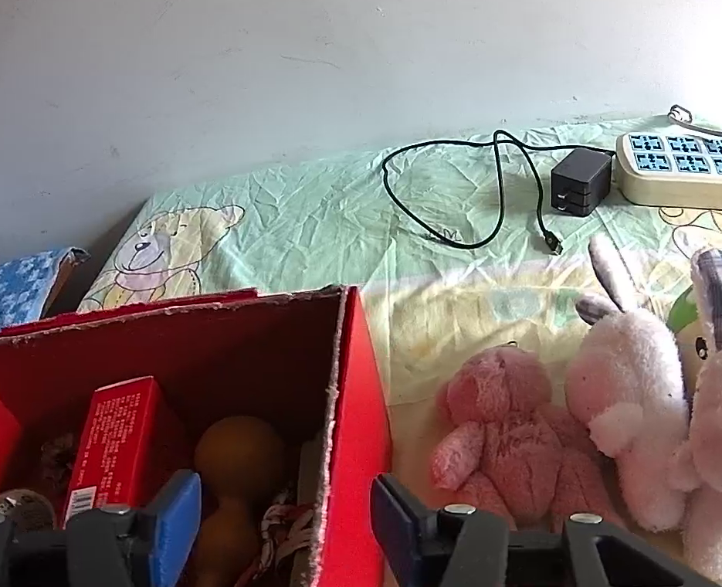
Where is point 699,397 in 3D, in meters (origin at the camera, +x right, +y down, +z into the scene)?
(0.151, 0.041, 0.221)

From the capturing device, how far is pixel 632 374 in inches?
10.32

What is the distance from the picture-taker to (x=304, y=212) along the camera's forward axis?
578mm

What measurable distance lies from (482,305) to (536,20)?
0.34 metres

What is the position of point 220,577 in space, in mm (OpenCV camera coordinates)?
(-69, 144, 263)

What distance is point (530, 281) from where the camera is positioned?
0.43 m

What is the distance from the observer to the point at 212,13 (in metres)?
0.56

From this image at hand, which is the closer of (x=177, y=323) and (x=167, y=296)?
(x=177, y=323)

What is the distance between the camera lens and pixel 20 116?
63.6 cm

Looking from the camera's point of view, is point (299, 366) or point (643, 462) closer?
point (643, 462)

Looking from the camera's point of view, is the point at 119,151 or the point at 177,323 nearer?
the point at 177,323

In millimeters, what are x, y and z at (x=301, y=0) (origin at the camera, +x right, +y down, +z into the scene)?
(-54, -309, 550)

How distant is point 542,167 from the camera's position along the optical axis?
21.55 inches

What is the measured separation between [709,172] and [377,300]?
32.5cm

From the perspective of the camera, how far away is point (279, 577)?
27.0cm

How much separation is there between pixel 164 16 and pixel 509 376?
0.53 metres

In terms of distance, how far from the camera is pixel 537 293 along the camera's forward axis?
16.03 inches

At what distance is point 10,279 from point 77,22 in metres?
0.34

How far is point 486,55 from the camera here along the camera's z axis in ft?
1.90

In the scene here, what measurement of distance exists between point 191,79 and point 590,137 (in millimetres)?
446

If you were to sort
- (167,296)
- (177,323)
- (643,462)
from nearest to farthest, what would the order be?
(643,462)
(177,323)
(167,296)

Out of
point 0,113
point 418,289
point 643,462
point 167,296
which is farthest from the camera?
point 0,113
